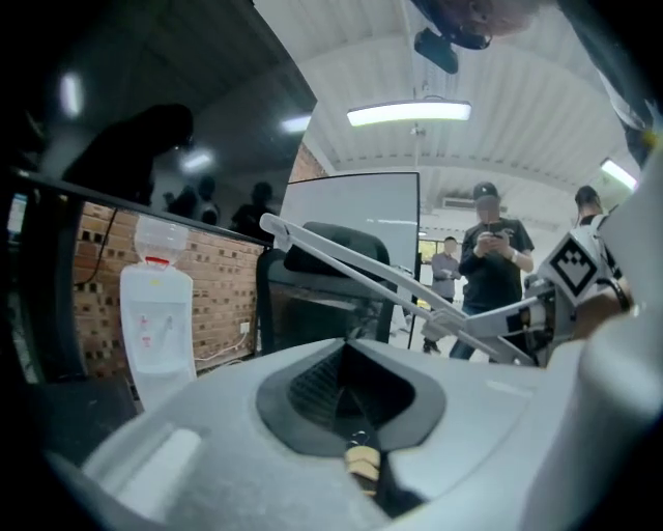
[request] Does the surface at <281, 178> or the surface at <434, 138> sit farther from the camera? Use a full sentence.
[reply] Measured from the camera, the farther of the surface at <281, 178> and the surface at <434, 138> is the surface at <434, 138>.
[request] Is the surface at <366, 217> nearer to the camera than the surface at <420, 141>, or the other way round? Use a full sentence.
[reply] Weighing the surface at <420, 141> against the surface at <366, 217> for camera distance, the nearer is the surface at <366, 217>.
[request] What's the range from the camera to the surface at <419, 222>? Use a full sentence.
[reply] The camera sees the surface at <419, 222> at a depth of 0.836 meters.
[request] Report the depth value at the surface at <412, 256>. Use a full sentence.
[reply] The distance between the lens and the surface at <412, 256> is 0.825 meters.
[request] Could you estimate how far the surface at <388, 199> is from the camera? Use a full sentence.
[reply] Relative to the camera, the surface at <388, 199> sits at a depth of 0.906 meters.
